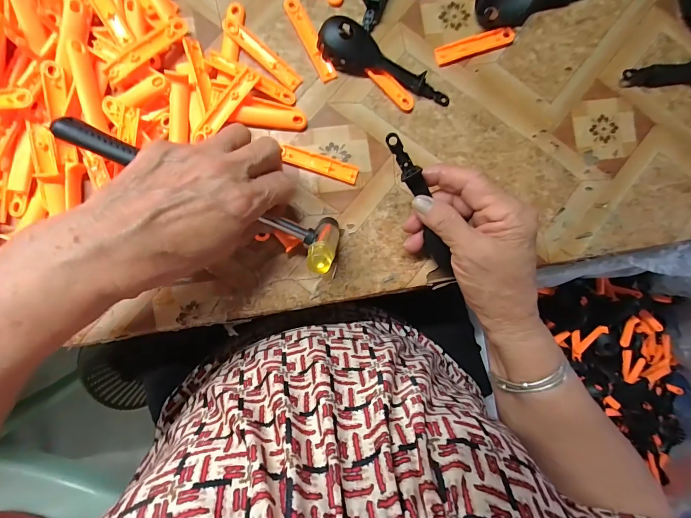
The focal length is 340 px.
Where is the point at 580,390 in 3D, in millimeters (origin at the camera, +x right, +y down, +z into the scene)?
(190, 106, 278)

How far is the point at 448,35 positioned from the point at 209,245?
0.935 feet

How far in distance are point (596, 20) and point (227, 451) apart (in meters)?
0.48

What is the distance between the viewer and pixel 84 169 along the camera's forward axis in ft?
0.88

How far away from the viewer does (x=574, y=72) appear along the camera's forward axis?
327mm

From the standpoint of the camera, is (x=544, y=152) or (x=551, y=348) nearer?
(x=551, y=348)

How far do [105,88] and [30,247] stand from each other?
0.17 meters

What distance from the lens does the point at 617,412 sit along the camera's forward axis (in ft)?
2.28

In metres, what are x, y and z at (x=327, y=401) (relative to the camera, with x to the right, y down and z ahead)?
(-0.012, 0.094, 0.227)

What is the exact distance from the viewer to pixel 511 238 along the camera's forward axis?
0.23m

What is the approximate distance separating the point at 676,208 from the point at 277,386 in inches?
16.02

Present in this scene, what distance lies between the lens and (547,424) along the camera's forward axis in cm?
27.7

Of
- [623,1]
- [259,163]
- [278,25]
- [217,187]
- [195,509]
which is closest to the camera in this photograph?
[195,509]

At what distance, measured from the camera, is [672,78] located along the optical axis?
33.2 cm

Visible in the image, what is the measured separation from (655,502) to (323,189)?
36.6cm

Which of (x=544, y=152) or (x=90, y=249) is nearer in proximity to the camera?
(x=90, y=249)

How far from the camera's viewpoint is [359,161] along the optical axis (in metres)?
0.30

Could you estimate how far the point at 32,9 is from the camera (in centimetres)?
26.2

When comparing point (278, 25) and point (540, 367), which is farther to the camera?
point (278, 25)

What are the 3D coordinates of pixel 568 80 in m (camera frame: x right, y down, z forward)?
(0.210, -0.168, 0.325)

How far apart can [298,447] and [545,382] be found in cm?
19.5

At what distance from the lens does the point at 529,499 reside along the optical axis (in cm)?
17.8

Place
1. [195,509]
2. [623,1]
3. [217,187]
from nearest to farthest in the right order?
[195,509] → [217,187] → [623,1]
